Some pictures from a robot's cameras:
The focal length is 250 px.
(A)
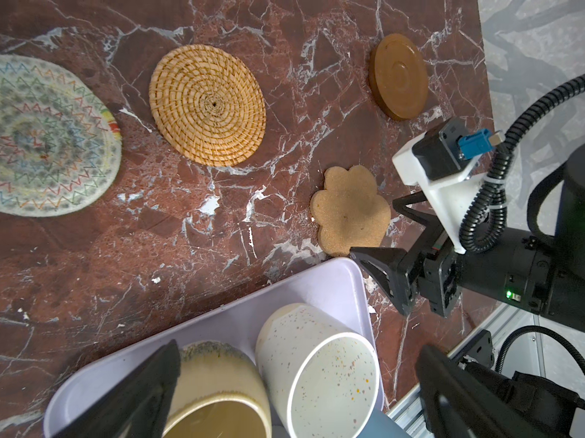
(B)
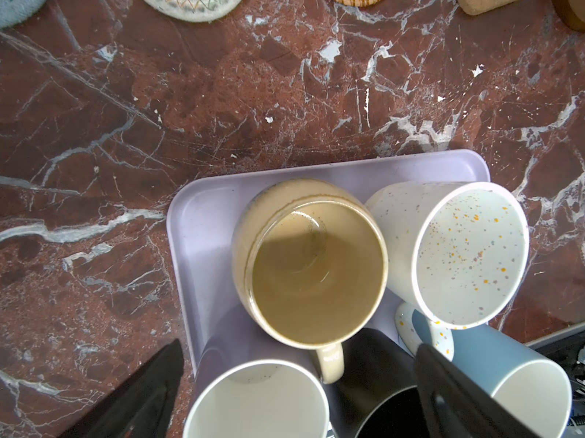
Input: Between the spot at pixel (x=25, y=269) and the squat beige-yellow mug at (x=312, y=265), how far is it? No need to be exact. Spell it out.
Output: Twenty-two centimetres
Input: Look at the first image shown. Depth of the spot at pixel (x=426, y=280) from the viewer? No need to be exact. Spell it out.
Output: Twenty-one centimetres
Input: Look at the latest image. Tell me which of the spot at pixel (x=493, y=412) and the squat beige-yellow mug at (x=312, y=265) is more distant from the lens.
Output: The squat beige-yellow mug at (x=312, y=265)
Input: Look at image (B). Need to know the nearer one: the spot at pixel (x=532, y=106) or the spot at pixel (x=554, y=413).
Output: The spot at pixel (x=554, y=413)
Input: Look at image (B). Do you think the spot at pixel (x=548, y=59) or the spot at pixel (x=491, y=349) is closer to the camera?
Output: The spot at pixel (x=491, y=349)
